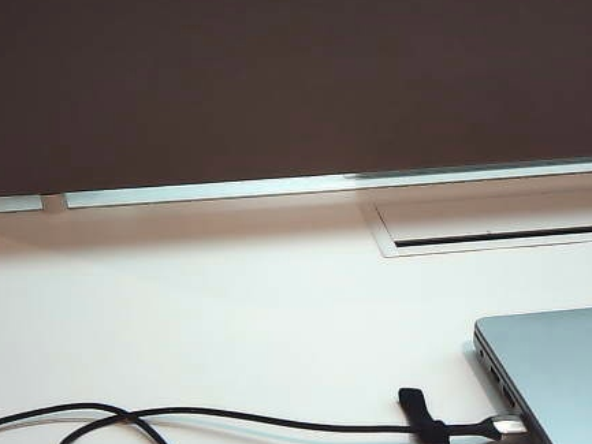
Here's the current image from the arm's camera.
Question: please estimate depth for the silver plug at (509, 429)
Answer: 0.307 metres

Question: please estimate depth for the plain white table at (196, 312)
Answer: 0.448 metres

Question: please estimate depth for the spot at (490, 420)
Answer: 0.313 metres

